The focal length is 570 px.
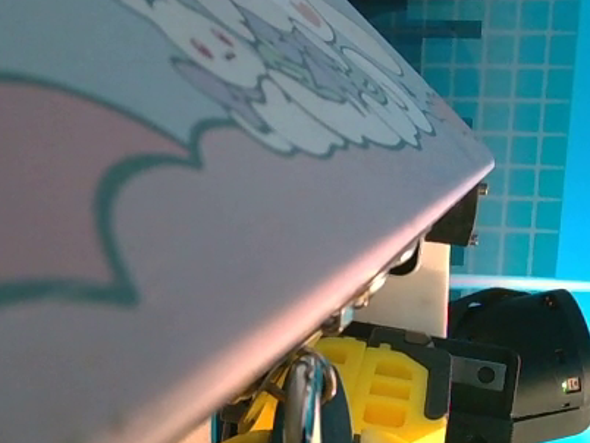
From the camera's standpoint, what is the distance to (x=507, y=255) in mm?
677

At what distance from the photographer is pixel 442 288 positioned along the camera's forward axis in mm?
199

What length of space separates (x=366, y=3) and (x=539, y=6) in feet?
0.640

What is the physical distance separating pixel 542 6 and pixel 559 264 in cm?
29.7

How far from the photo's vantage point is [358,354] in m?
0.166

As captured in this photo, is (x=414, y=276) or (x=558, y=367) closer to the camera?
(x=414, y=276)

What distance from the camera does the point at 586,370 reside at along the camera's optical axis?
0.812 ft

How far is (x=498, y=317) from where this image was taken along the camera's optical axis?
0.267 m

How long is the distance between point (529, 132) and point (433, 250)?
0.530 m

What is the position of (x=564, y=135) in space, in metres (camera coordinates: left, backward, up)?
(-0.312, -0.659, 0.099)

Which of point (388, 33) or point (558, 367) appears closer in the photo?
point (558, 367)

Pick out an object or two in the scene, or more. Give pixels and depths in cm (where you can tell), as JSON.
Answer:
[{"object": "cartoon-printed tin", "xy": [59, 172]}, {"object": "metal shackle", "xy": [303, 420], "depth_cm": 7.7}]

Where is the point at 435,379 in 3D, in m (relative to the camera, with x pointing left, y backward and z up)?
(-0.039, -0.155, -0.044)

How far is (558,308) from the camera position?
261 millimetres

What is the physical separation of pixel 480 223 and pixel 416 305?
51.3 centimetres

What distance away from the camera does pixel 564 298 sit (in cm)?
26.7

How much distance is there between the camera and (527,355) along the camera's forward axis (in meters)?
0.252

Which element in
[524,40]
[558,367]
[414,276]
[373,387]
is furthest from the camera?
[524,40]
